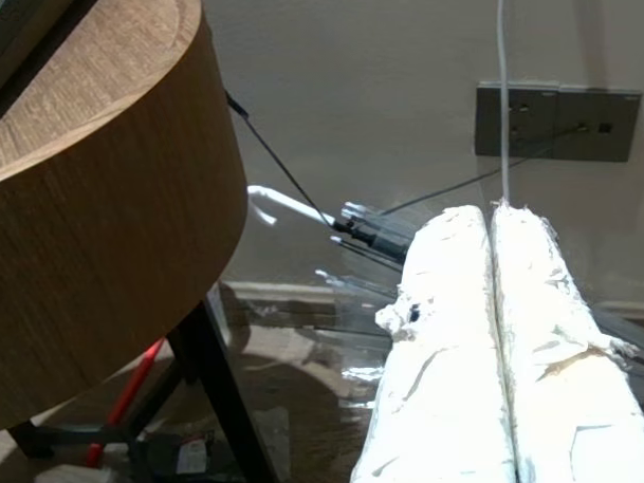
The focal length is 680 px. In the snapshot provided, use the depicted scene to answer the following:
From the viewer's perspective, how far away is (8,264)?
0.370m

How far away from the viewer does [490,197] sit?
818mm

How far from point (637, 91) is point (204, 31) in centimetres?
44.8

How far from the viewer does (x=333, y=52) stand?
724 millimetres

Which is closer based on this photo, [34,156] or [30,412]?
[34,156]

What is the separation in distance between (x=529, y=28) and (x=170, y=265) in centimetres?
42.9

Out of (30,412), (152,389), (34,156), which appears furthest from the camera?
(152,389)

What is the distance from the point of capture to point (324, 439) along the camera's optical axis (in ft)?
2.814

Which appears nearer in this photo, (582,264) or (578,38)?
(578,38)

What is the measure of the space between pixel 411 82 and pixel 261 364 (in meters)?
0.446

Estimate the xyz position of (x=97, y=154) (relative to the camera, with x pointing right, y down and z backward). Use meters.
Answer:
(-0.114, -0.045, -0.379)

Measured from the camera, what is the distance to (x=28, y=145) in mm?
382

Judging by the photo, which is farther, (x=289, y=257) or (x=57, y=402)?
(x=289, y=257)

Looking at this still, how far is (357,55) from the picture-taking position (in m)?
0.719

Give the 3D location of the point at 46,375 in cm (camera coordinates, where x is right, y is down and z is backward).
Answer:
(-15.6, 7.8, -41.7)

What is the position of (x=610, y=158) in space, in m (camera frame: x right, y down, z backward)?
(0.324, -0.094, -0.729)

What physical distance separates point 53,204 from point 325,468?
564 millimetres

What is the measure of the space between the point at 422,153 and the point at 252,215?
228mm

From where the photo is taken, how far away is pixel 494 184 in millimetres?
792

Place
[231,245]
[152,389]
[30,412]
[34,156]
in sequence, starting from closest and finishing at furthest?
[34,156] → [30,412] → [231,245] → [152,389]

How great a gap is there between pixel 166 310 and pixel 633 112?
0.518m

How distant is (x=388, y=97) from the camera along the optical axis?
0.747 metres

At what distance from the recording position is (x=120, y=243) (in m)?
0.410
